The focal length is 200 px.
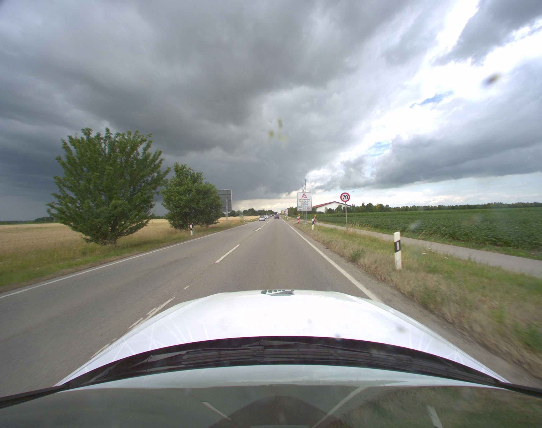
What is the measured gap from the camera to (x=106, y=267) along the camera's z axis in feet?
21.8

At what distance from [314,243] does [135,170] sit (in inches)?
414

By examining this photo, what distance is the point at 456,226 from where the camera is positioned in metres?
13.3

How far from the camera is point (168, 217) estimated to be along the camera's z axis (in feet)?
64.2

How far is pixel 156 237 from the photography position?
1440 cm

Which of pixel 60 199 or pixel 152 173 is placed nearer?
pixel 60 199

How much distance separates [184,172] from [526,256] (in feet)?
73.8

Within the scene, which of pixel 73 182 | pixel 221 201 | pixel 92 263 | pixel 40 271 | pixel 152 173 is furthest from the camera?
pixel 221 201

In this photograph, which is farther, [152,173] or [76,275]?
[152,173]

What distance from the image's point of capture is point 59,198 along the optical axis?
1012cm

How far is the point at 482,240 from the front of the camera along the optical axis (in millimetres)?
9824

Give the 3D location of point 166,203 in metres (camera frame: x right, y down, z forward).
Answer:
(-10.57, -0.94, 19.83)

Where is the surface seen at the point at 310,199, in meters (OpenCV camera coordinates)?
(4.88, -1.84, 27.85)

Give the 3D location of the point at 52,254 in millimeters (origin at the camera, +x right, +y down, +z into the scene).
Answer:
(-10244, 1883, 9349)

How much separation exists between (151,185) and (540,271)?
15.7 meters

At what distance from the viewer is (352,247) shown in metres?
6.62

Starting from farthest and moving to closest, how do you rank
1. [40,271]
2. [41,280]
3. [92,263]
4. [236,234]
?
[236,234]
[92,263]
[40,271]
[41,280]

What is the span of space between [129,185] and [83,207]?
8.52ft

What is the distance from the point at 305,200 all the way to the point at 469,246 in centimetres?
1934

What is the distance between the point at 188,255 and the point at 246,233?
9030mm

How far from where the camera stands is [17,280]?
5.18m

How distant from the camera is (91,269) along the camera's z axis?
21.2ft

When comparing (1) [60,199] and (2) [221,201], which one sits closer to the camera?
(1) [60,199]
